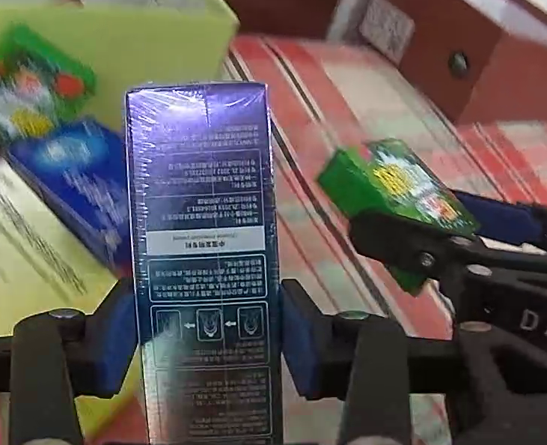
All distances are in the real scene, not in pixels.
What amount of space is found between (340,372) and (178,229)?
2.17 inches

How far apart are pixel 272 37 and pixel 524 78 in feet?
0.887

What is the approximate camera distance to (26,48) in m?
0.252

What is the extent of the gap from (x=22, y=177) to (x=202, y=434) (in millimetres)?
183

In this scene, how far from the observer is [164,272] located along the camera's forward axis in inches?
5.11

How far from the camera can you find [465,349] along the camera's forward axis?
0.089m

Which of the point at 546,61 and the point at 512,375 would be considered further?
the point at 546,61

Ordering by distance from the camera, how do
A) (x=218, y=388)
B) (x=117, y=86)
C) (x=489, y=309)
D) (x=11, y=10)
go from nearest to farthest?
(x=218, y=388), (x=489, y=309), (x=11, y=10), (x=117, y=86)

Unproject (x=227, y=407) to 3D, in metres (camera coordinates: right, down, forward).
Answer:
(-0.010, 0.044, 0.128)

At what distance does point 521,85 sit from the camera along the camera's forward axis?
21.21 inches

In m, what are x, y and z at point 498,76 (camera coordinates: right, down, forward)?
(0.223, -0.136, 0.500)

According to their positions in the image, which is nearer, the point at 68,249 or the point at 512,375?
the point at 512,375

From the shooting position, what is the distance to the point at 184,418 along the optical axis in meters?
0.129

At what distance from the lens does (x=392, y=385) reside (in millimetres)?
80

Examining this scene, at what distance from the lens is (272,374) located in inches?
5.03

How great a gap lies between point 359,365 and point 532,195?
483 millimetres

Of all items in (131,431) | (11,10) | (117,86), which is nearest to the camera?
(131,431)

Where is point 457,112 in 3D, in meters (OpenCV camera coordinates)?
(0.182, -0.103, 0.519)

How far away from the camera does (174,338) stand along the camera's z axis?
0.128m

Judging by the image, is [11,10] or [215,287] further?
[11,10]

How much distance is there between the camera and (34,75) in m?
0.264

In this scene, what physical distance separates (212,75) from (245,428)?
0.262m

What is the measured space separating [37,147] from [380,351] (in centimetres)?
24.0
